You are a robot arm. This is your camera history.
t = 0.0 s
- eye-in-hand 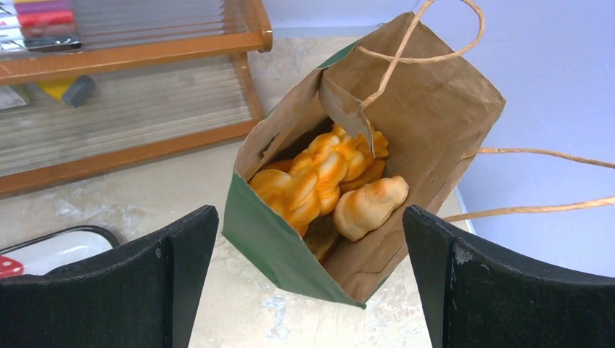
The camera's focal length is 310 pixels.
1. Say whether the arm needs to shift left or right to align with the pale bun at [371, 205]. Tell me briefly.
Easy: right.
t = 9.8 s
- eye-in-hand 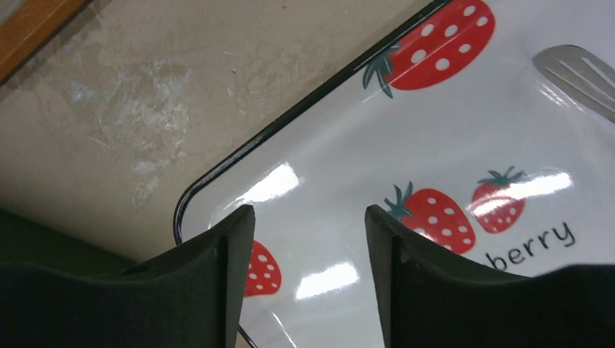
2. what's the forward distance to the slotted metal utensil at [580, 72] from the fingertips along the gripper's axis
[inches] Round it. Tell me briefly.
3 inches.
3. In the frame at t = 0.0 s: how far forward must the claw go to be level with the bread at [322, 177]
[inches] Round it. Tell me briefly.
Roughly 4 inches ahead of the tips.
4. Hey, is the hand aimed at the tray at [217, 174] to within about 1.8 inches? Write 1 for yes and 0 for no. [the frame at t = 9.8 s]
0
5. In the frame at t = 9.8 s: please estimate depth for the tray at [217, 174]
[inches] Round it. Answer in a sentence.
The depth is 9 inches.
